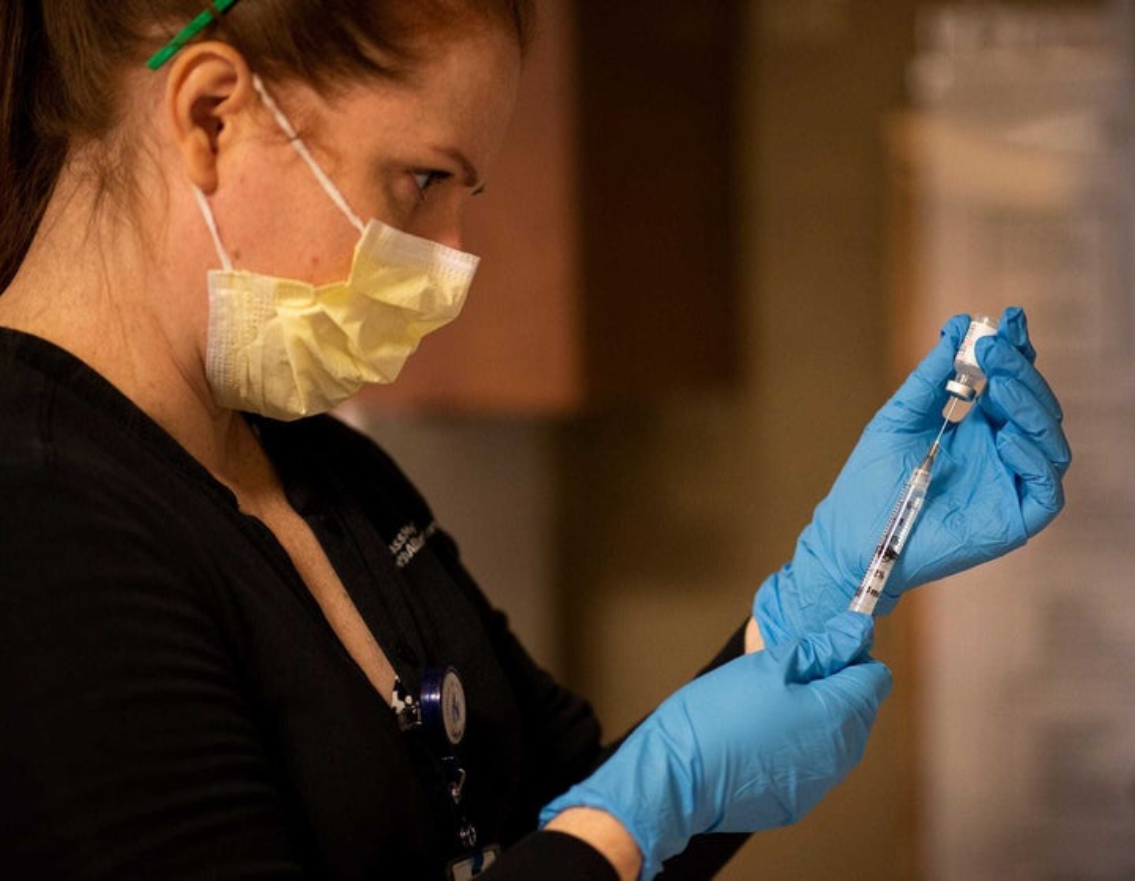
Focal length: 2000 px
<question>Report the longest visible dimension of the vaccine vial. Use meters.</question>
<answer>Approx. 0.042 m</answer>
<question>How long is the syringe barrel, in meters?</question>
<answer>Approx. 0.072 m</answer>
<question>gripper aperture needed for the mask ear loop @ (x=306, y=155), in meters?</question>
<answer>Approx. 0.004 m</answer>
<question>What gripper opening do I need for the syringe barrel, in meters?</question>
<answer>Approx. 0.011 m</answer>
